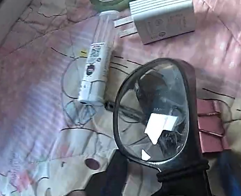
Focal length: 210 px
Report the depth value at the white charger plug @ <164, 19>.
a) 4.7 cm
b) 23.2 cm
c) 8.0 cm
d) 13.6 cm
d
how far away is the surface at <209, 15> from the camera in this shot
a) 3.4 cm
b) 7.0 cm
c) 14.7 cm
c
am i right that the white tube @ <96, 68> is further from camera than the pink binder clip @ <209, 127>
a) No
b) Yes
b
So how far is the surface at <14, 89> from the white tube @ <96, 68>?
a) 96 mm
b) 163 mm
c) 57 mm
a
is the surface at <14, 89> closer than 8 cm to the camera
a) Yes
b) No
b
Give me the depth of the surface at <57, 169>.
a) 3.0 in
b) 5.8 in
b
